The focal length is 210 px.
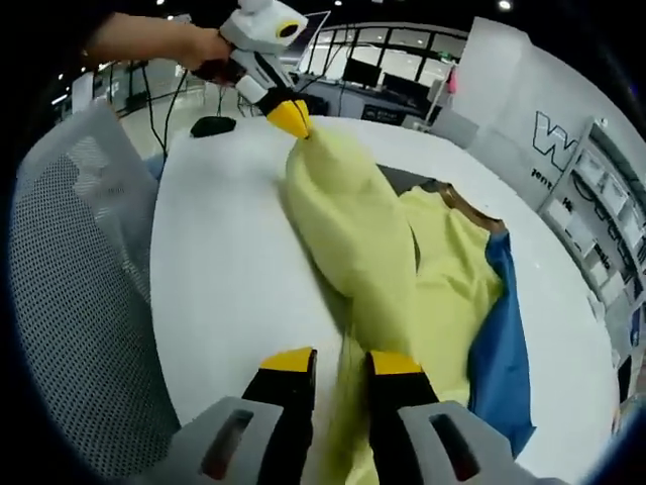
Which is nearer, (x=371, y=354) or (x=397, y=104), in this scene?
(x=371, y=354)

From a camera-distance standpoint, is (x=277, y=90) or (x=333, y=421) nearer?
(x=333, y=421)

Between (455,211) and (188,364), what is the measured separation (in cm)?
34.9

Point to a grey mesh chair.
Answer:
(71, 303)

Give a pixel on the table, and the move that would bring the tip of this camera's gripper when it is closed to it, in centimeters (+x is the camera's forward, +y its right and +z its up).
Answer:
[222,273], offset (1.9, -9.7, 4.0)

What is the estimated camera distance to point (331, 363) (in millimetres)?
123

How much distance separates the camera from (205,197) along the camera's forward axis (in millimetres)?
201

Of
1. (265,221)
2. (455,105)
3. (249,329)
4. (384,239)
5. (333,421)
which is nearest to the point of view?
(333,421)

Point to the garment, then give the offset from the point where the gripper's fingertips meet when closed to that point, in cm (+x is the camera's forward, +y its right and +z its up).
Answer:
(363, 232), offset (2.6, 1.0, 7.0)

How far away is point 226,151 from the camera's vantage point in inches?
11.30

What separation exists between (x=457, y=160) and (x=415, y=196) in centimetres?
53.1

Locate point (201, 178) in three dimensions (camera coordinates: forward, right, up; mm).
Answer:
(225, -172, 96)

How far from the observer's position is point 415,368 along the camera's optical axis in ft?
0.270

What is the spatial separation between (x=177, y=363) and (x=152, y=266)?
0.088m

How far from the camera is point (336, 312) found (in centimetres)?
14.9

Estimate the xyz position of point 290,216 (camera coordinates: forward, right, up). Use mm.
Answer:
(205, -44, 35)

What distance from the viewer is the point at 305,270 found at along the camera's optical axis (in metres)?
0.167

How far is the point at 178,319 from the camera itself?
0.373ft

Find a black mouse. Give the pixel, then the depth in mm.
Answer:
(214, 126), 323 mm

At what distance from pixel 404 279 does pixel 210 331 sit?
13.1cm

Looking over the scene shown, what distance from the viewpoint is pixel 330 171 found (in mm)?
186
